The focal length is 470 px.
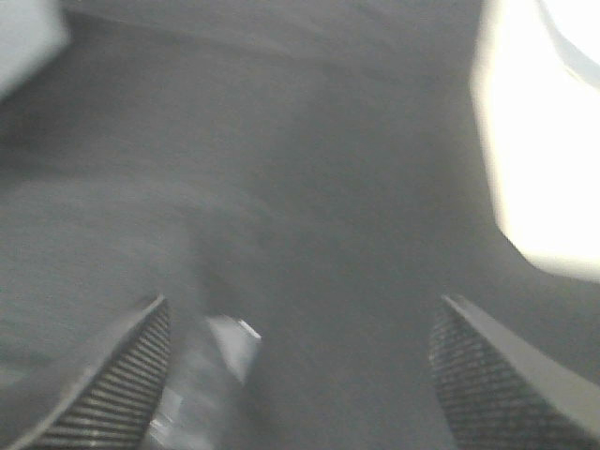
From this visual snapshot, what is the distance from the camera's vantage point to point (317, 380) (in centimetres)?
36.7

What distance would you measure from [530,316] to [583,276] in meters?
0.080

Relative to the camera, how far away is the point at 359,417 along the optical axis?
1.156ft

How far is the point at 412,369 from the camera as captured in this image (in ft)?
1.243

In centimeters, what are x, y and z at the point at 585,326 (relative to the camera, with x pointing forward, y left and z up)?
(41.6, -25.1, -10.4)

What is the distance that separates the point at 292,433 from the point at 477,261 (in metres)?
0.237

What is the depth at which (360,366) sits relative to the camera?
1.240ft

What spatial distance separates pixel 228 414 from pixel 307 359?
73 millimetres

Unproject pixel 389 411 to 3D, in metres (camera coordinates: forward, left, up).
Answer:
(0.356, -0.067, -0.153)

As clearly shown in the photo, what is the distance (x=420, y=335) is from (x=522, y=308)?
0.335ft

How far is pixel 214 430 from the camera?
0.338 meters

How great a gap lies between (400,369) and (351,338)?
0.149ft

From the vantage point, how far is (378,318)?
406 millimetres

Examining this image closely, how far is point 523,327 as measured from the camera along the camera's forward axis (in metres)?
0.412

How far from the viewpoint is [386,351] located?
38.8cm

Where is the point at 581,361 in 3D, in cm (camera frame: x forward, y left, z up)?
(39.4, -23.4, -12.7)

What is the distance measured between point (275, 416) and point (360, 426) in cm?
6.3

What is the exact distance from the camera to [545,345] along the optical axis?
0.402 metres
